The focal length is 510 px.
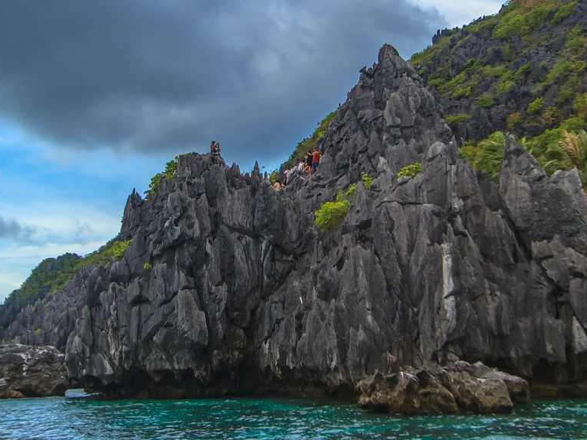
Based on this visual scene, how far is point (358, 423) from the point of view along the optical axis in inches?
983

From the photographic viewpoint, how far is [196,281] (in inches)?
1916

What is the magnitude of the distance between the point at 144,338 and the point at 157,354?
1961mm

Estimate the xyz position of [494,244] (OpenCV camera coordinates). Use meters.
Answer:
(14.30, 1.71, 35.64)

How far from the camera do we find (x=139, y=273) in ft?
171

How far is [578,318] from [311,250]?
25104 mm

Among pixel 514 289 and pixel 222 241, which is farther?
pixel 222 241

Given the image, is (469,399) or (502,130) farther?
(502,130)

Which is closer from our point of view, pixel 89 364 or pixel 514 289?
pixel 514 289

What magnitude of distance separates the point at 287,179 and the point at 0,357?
42.7 metres

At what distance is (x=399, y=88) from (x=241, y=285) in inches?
1317

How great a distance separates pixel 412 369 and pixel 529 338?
8292mm

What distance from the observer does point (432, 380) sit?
88.2ft

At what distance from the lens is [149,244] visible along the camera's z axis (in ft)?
173

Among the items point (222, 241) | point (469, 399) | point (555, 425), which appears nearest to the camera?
point (555, 425)

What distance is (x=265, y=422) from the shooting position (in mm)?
28449

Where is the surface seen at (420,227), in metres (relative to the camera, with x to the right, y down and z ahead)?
(9.16, 0.52, 36.43)

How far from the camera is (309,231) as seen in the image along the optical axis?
52091mm

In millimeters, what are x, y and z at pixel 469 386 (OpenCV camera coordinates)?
(9078, 8572, 25949)

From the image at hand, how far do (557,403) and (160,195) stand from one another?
147ft

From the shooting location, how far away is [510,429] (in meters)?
20.7

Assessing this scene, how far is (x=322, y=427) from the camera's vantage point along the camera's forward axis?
24.8 m

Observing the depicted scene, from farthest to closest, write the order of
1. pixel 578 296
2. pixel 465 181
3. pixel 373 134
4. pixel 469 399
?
1. pixel 373 134
2. pixel 465 181
3. pixel 578 296
4. pixel 469 399
